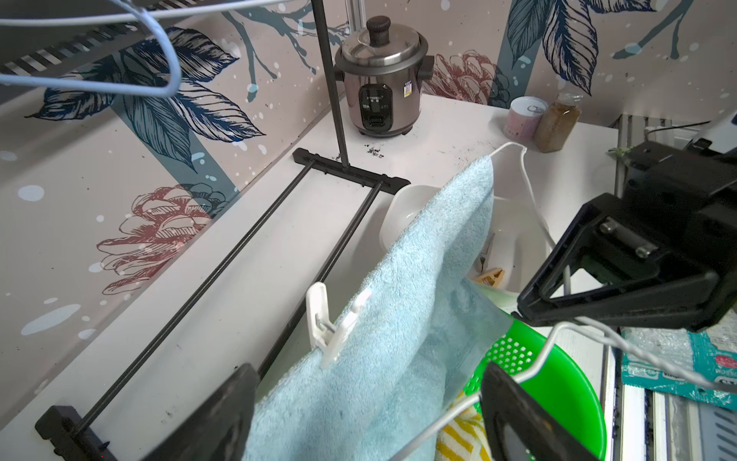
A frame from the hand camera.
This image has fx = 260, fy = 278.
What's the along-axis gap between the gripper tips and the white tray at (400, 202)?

Roughly 38.1 cm.

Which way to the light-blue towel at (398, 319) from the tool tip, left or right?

Right.

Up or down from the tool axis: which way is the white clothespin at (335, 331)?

Down.

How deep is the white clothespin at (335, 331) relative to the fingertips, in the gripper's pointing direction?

Roughly 5.7 cm.

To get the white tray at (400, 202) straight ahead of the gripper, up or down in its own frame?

Down.

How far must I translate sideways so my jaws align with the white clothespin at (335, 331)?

Left 2.0 cm.

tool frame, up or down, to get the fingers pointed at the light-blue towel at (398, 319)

Down.

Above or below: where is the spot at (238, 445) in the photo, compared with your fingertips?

Below.

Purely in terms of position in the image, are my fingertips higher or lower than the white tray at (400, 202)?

Lower.

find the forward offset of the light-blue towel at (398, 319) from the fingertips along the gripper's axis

Roughly 8.7 cm.

